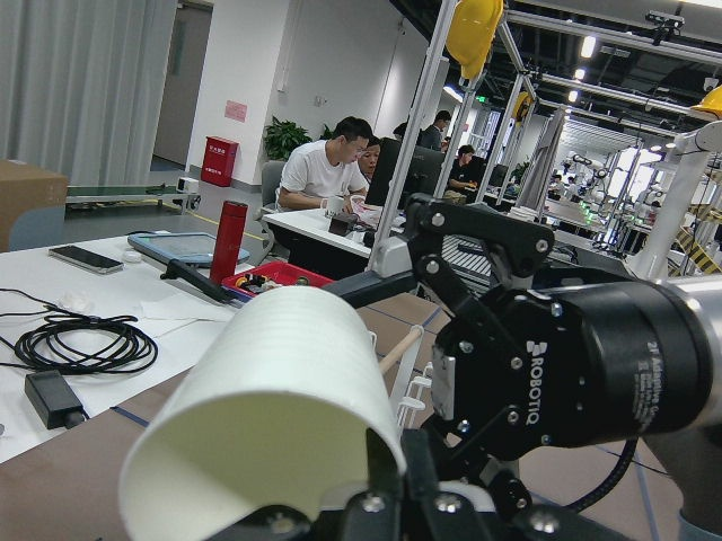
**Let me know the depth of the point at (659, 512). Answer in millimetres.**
about 798 mm

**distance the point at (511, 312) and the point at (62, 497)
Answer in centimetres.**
about 52.3 cm

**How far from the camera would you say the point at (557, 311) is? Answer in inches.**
about 9.1 in

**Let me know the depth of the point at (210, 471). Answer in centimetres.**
about 16.0 cm

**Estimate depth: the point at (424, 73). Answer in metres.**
about 1.360 m

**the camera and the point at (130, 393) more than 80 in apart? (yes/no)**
no

